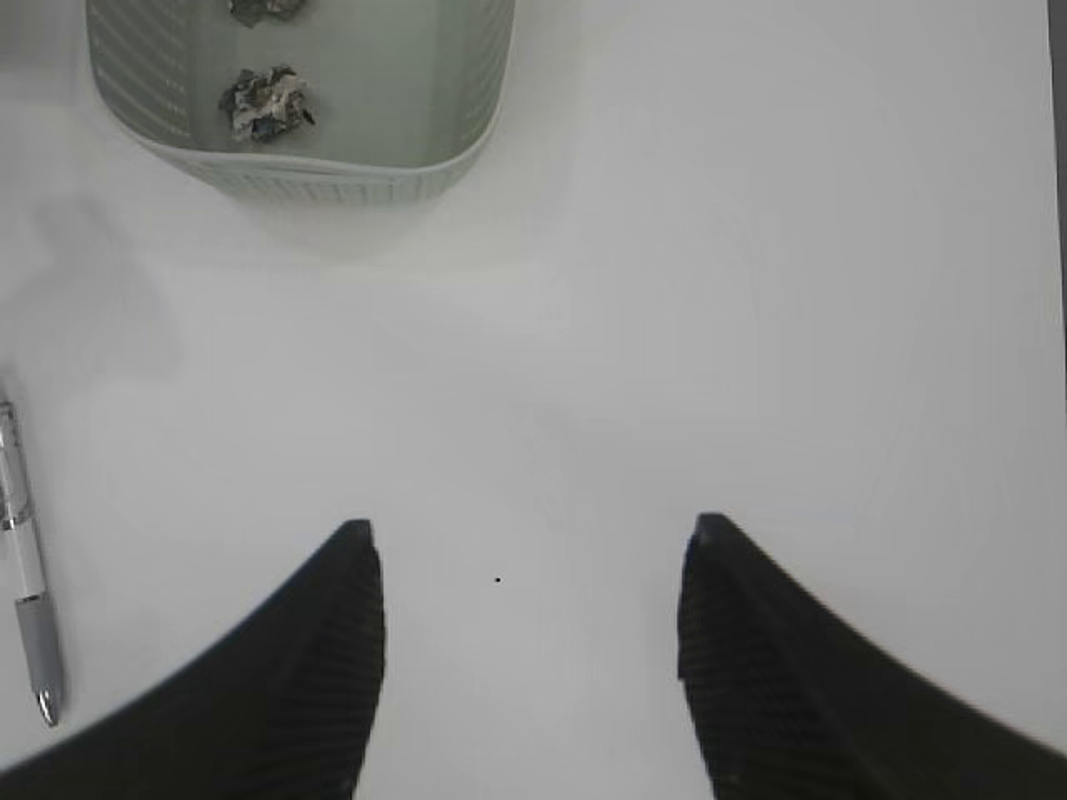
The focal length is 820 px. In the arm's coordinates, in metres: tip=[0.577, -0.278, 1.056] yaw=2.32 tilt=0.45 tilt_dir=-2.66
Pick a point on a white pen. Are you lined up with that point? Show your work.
White pen: at (35, 612)
Spot straight below the gripper: (446, 422)
Gap right in the image ~ -0.173 m
Gap up in the image ~ -0.076 m
Image right, in the arm's axes = (cos(yaw), sin(yaw)) = (cos(2.32), sin(2.32)) = (-0.681, 0.732)
Image up, in the arm's axes = (-sin(yaw), cos(yaw)) = (-0.732, -0.681)
Move = gap right * image right + gap up * image up = -0.173 * (-0.681, 0.732) + (-0.076) * (-0.732, -0.681) = (0.173, -0.075) m
Target = tip + move = (0.577, -0.278) + (0.173, -0.075) = (0.750, -0.353) m
Distance to move = sqrt(0.173**2 + (-0.075)**2) = 0.189 m
Lined up (within 0.02 m)? 0.189 >= 0.02, so no
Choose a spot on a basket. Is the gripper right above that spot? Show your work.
Basket: at (402, 74)
Spot straight below the gripper: (446, 422)
Gap right in the image ~ -0.019 m
Gap up in the image ~ 0.169 m
Image right, in the arm's axes = (cos(yaw), sin(yaw)) = (cos(2.32), sin(2.32)) = (-0.681, 0.732)
Image up, in the arm's axes = (-sin(yaw), cos(yaw)) = (-0.732, -0.681)
Move = gap right * image right + gap up * image up = -0.019 * (-0.681, 0.732) + 0.169 * (-0.732, -0.681) = (-0.111, -0.129) m
Target = tip + move = (0.577, -0.278) + (-0.111, -0.129) = (0.466, -0.407) m
Distance to move = sqrt((-0.111)**2 + (-0.129)**2) = 0.170 m
Lined up (within 0.02 m)? 0.170 >= 0.02, so no
